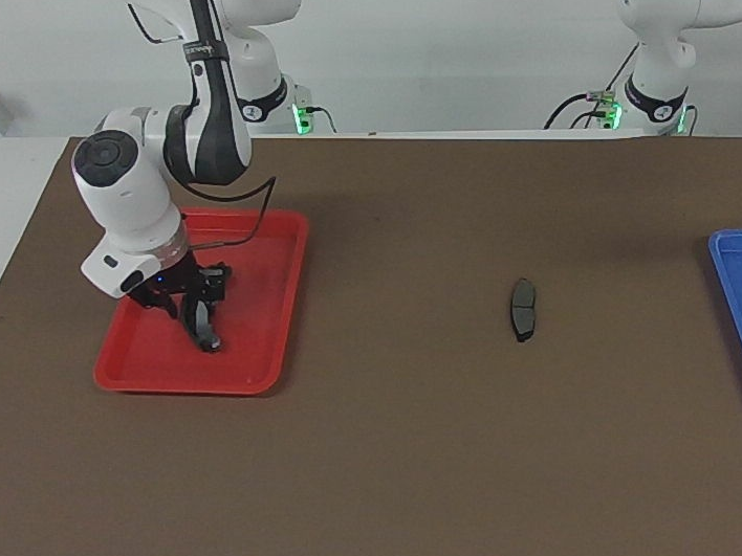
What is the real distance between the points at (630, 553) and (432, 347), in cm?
39.0
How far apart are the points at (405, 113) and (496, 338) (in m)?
1.19
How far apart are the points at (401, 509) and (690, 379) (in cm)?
46.0
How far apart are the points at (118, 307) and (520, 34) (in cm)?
126.2
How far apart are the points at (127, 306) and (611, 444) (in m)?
0.75
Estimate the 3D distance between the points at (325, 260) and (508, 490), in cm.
47.4
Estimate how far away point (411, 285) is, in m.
1.05
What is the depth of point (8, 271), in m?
1.04
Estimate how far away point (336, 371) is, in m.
0.95
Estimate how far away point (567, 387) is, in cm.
94.5
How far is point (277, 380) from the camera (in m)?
0.93
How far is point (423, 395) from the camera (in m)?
0.94
